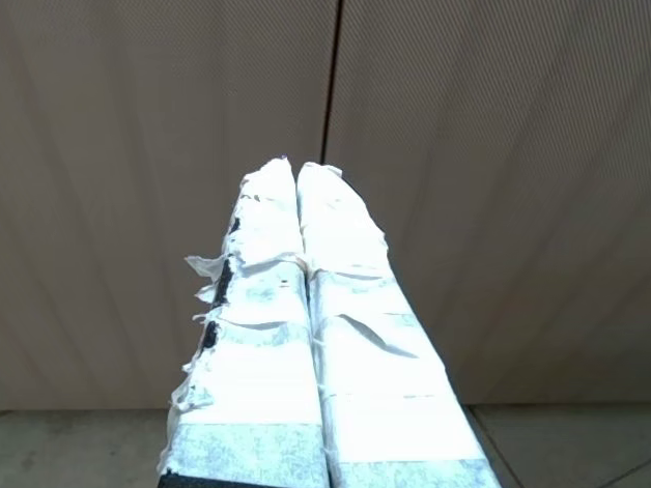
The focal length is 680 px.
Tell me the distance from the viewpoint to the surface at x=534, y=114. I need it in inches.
Approx. 13.4 in.
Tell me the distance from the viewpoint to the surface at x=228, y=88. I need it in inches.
Approx. 12.0 in.
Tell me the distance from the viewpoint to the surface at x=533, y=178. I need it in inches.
Approx. 15.1 in.
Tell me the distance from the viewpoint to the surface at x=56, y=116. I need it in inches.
Approx. 12.0 in.
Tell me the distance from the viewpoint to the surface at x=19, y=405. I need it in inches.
Approx. 24.3 in.
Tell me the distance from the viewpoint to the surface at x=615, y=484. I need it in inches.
Approx. 28.0 in.
